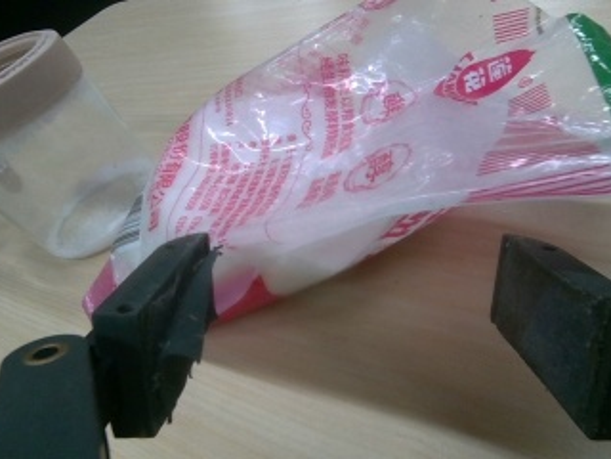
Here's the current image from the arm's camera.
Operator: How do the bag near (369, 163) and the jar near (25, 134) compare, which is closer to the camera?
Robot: The bag.
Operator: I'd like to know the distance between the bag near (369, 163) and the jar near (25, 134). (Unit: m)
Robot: 0.154m.
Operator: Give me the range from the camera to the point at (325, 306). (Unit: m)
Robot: 0.160m.
